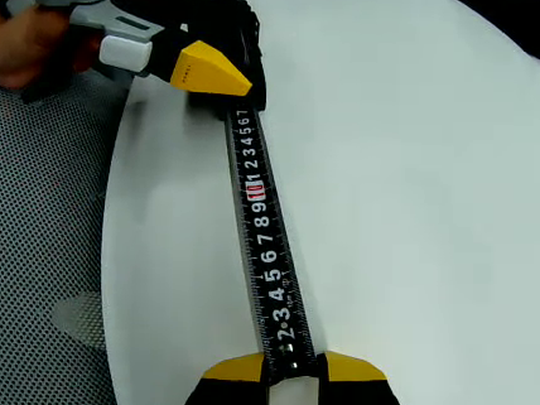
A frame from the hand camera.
The tape measure seen at (289,357) is at a depth of 104 millimetres.
To grasp the tape measure seen at (289,357), the gripper must open about 22 millimetres.
